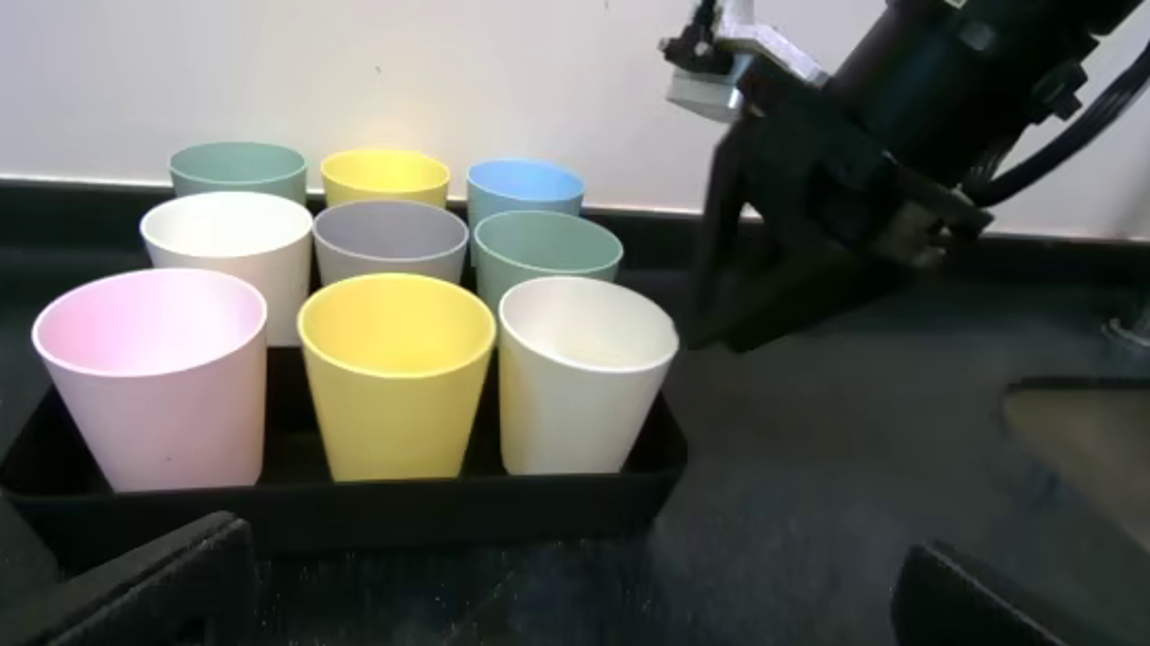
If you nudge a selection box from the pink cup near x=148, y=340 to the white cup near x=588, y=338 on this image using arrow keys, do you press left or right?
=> right
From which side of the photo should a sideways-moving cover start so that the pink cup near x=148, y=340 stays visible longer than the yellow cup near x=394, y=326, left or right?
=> right
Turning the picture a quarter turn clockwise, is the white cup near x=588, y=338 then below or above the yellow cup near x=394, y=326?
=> below
